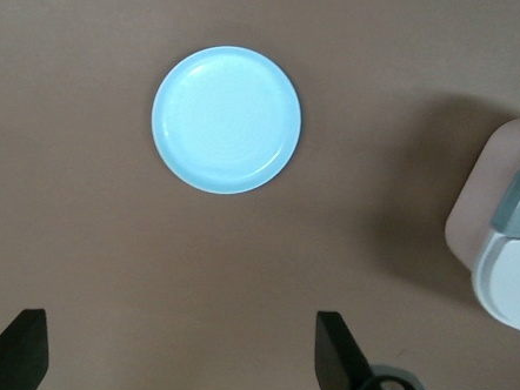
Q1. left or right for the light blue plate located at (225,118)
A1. For the light blue plate located at (225,118), it's right.

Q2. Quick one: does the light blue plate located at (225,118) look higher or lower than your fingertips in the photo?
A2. In the photo, the light blue plate located at (225,118) appears higher than the fingertips.

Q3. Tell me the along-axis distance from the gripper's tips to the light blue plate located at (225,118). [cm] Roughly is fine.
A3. Roughly 43 centimeters ahead of the tips.

